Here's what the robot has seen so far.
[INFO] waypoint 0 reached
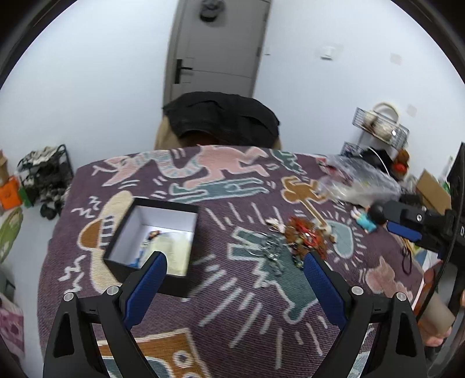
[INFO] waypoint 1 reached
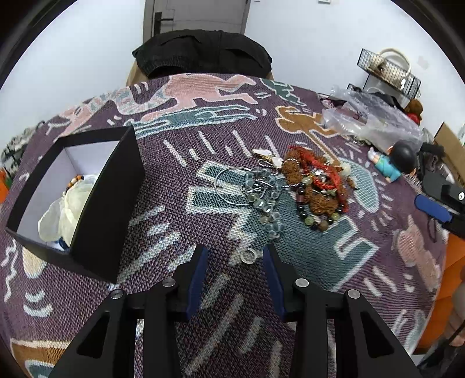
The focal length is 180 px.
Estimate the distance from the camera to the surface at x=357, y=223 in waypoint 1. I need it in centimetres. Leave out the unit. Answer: 17
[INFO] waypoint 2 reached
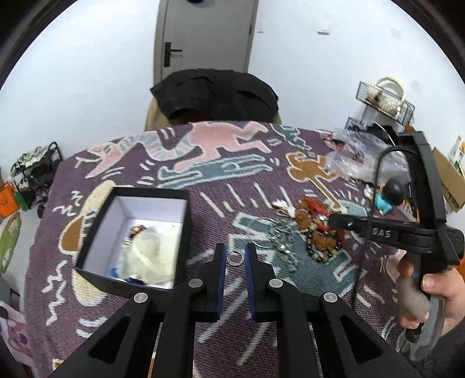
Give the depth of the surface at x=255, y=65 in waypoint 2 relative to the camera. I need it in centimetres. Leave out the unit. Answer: 128
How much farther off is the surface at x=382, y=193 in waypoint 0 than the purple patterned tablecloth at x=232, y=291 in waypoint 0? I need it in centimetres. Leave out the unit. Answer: 14
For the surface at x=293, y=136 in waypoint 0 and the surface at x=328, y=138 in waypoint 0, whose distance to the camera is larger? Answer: surface at x=293, y=136 in waypoint 0
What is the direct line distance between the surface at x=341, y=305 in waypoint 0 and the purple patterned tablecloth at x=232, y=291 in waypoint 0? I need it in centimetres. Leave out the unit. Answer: 18
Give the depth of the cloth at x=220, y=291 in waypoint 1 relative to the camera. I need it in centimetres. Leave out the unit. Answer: 11
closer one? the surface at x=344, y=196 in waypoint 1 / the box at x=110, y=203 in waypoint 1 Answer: box at x=110, y=203 in waypoint 1
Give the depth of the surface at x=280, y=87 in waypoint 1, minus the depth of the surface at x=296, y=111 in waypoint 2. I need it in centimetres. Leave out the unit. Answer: -69
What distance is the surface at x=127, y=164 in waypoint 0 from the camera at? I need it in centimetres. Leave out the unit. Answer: 39
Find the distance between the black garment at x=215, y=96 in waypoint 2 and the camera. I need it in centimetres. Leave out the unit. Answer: 55
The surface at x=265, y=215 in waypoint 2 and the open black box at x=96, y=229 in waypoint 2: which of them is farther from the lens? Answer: surface at x=265, y=215 in waypoint 2
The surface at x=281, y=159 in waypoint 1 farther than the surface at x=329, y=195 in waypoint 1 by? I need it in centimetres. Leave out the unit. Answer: 4
